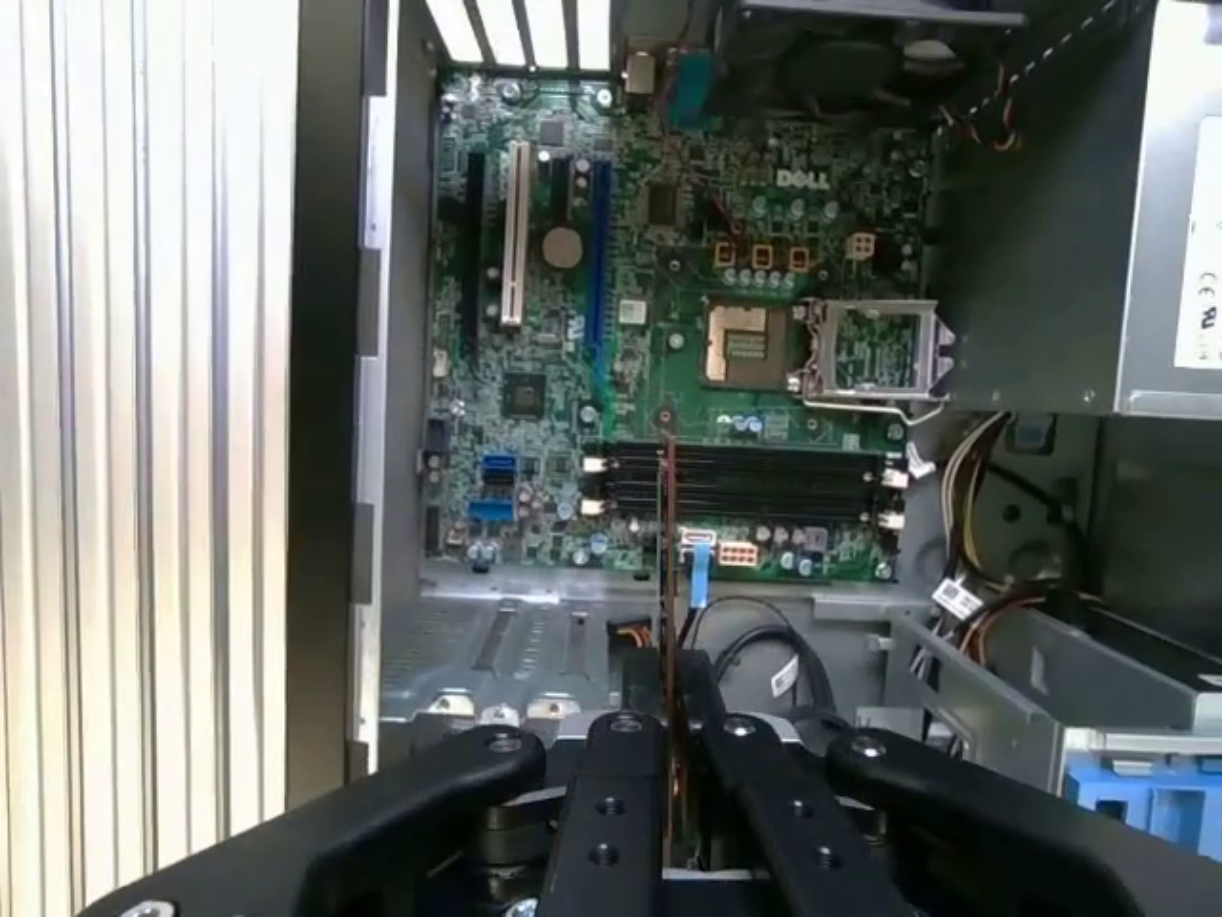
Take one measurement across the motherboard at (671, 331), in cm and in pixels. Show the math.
Real size: about 24.4 cm
Opposite edges: (432, 320), (935, 344)
Apparent size = sqrt((935 - 432)^2 + (344 - 320)^2) = 504 px
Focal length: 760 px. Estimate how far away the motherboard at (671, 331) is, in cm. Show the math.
Depth = focal length * real size / apparent size = 760 * 24.4 / 504 = 36.8 cm
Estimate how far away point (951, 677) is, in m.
0.329
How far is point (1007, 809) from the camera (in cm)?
8.8
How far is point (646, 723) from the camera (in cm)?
11.7
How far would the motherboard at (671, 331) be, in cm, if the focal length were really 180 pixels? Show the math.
Depth = focal length * real size / apparent size = 180 * 24.4 / 504 = 8.7 cm
